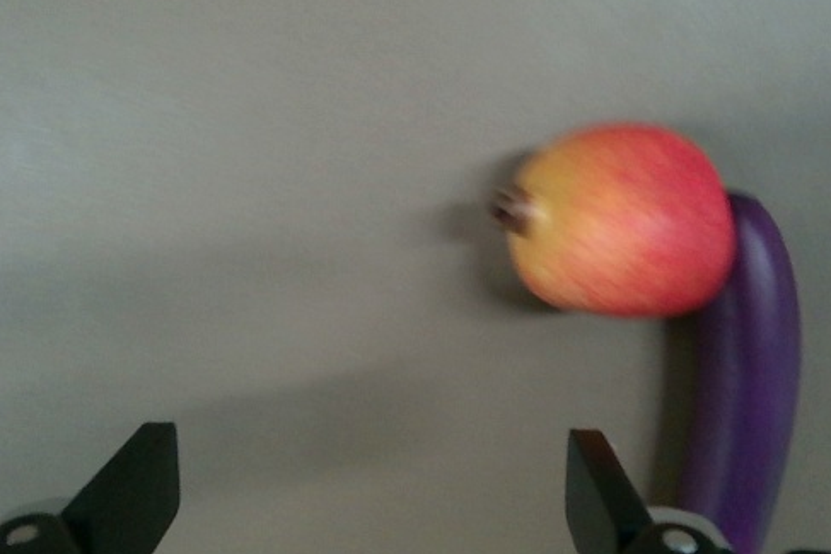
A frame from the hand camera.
Prompt: Is the apple at (623, 224) on the left or right of the gripper as seen in the photo? Reply in plain English.
Response: Compared with the jaws, the apple at (623, 224) is off to the right.

Prompt: Going 2.6 cm along the direction the fingers point: short of the apple at (623, 224) still? (Y/N)
Response: Y.

